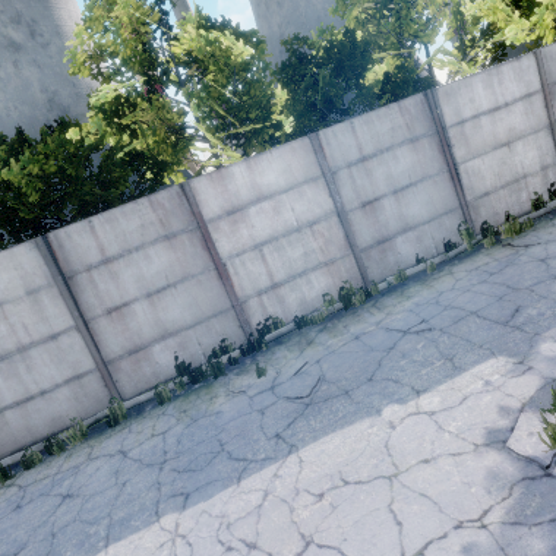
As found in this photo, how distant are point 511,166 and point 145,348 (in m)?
9.35

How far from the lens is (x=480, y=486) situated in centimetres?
478

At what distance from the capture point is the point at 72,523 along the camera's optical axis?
281 inches

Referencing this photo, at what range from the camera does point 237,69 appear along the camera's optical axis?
1020cm

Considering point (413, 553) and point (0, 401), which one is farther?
point (0, 401)

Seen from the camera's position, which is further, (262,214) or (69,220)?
(69,220)

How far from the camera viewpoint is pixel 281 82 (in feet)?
42.5

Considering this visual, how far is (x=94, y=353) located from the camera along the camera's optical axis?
9901 millimetres

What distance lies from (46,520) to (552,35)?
694 inches

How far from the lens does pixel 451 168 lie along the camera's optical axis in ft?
34.4

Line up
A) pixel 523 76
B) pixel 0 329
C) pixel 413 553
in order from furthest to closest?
pixel 523 76
pixel 0 329
pixel 413 553

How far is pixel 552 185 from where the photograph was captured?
36.1ft

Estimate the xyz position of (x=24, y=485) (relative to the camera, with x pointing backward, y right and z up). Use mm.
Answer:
(-8760, -4213, -3384)

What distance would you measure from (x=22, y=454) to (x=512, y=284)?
378 inches

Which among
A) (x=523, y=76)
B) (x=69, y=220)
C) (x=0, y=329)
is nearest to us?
(x=0, y=329)

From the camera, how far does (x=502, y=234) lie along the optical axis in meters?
10.1

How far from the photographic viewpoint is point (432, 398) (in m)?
6.29

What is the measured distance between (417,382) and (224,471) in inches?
114

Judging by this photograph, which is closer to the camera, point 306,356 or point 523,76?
point 306,356

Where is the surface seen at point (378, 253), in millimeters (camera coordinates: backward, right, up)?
(-10640, 2333, 605)

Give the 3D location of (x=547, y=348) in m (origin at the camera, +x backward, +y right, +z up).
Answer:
(-6.21, 3.65, -0.93)

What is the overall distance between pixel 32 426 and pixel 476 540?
8.69 m

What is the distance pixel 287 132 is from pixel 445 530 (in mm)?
11736
